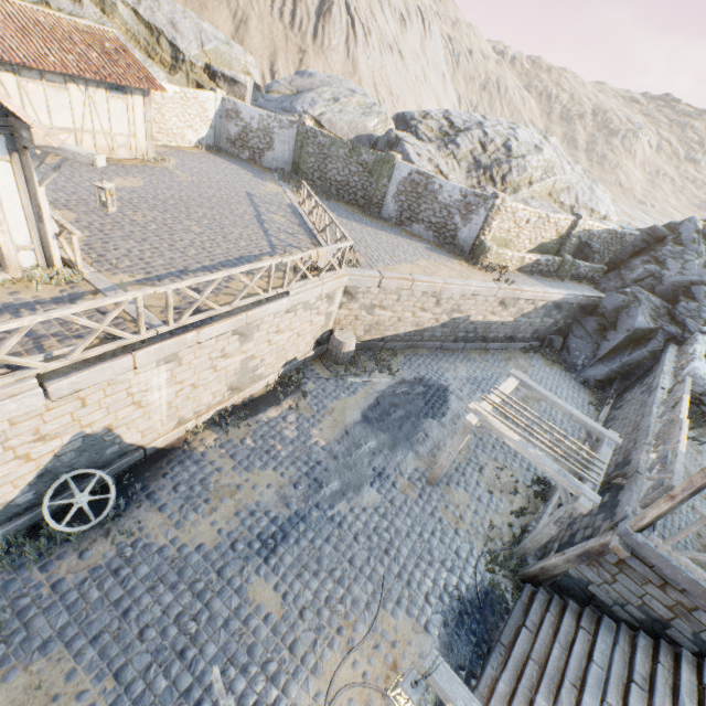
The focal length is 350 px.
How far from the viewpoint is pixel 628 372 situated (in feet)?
55.6

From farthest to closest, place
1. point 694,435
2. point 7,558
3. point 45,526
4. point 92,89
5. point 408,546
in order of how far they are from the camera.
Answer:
point 92,89, point 694,435, point 408,546, point 45,526, point 7,558

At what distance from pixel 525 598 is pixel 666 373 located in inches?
410

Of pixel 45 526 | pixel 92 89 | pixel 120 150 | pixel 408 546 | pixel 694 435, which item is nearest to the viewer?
pixel 45 526

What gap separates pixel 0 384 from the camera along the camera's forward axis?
545cm

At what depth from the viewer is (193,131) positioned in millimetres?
21500

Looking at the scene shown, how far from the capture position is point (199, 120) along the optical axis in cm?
2142

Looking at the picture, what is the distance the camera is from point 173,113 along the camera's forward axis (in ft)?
65.8

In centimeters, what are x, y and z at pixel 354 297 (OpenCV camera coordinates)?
(6, -211, 1335)

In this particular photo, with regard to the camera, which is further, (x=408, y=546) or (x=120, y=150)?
(x=120, y=150)

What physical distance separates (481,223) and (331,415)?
40.9 feet

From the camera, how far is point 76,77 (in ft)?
45.0

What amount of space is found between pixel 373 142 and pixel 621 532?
928 inches

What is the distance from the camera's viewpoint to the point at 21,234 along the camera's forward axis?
749 cm

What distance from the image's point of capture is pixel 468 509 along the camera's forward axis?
10.1 metres

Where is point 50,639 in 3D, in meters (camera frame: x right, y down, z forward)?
(-5.04, 4.76, 5.87)

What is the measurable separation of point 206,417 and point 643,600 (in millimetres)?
10739

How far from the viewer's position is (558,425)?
14477 millimetres

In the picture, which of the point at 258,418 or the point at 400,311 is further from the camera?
the point at 400,311

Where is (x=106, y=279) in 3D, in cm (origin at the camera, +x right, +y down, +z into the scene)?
(-596, -177, 853)

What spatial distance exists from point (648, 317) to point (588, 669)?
52.5 ft

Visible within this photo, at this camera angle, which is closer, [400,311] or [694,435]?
[694,435]

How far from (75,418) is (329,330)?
8622mm
